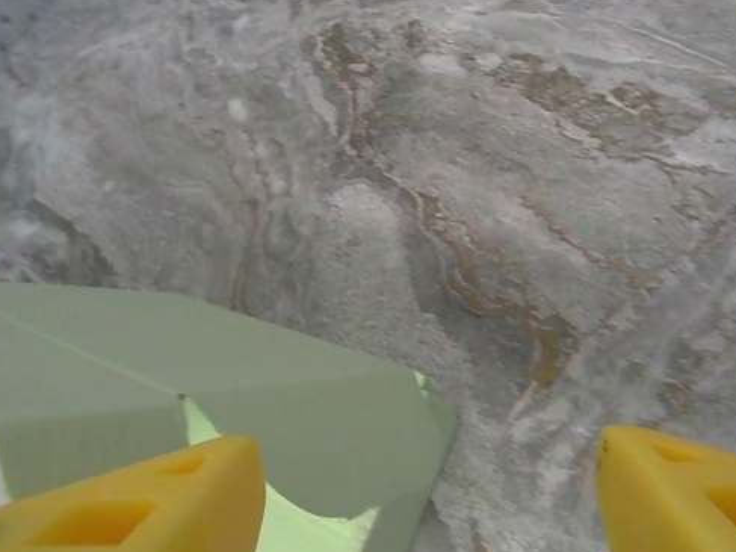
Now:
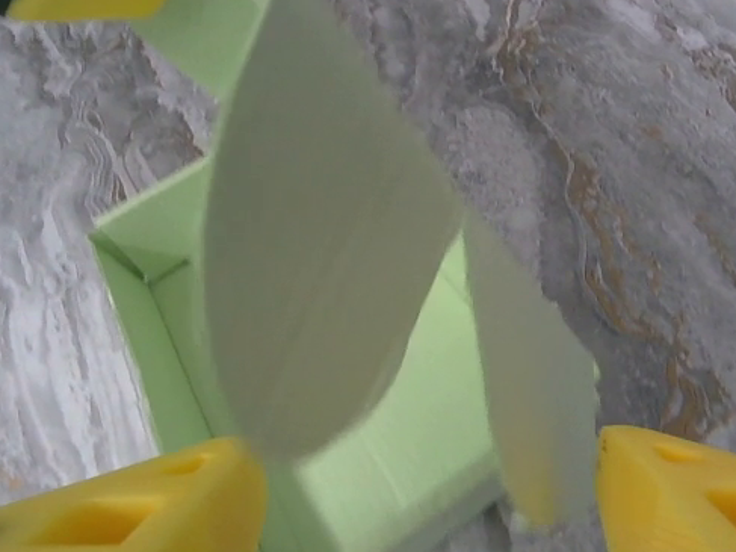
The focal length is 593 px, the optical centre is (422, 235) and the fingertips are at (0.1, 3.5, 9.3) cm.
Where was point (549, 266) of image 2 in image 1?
[420, 286]
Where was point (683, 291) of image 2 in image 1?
[524, 261]
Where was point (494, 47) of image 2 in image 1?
[345, 136]
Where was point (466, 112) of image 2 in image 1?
[335, 195]
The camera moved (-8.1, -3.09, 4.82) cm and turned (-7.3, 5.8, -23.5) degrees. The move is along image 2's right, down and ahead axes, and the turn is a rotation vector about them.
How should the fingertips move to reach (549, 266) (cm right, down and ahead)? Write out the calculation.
Match in image 1: (420, 286)
Lens distortion: small
Without the rotation = (420, 286) rotated by (7.3, -5.8, 23.5) degrees = (356, 195)
Disparity in x = 356 - 549 = -193 px
Pixels from centre = 356 - 422 = -66 px
Depth = (focal length * move right - pixels from centre * move ahead) / disparity = (593 * (-8.1) - (-66) * 4.82) / (-193) = (-4803.3 - (-318.12)) / (-193) = -4485.18 / (-193) = 23.2 cm
Right of the camera = (x - centre x) * depth / focal length = (549 - 422) * 23.2 / 593 = 5.0 cm
Down from the camera = (y - centre y) * depth / focal length = (266 - 235) * 23.2 / 593 = 1.2 cm
From the fingertips = (right, down, depth) - fingertips = (5.0, 1.2, 23.2) - (0.1, 3.5, 9.3) = (4.9, -2.3, 13.9) cm
Between the fingers? no
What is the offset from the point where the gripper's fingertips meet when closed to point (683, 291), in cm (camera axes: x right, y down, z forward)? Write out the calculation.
Match in image 1: (524, 261)
Lens distortion: small
Without the rotation = (524, 261) rotated by (7.3, -5.8, 23.5) degrees = (461, 214)
Disparity in x = 461 - 683 = -222 px
Pixels from centre = 461 - 422 = 39 px
Depth = (focal length * move right - pixels from centre * move ahead) / disparity = (593 * (-8.1) - 39 * 4.82) / (-222) = (-4803.3 - 187.98) / (-222) = -4991.28 / (-222) = 22.5 cm
Right of the camera = (x - centre x) * depth / focal length = (683 - 422) * 22.5 / 593 = 9.9 cm
Down from the camera = (y - centre y) * depth / focal length = (291 - 235) * 22.5 / 593 = 2.1 cm
From the fingertips = (right, down, depth) - fingertips = (9.9, 2.1, 22.5) - (0.1, 3.5, 9.3) = (9.8, -1.4, 13.2) cm
Between the fingers? no
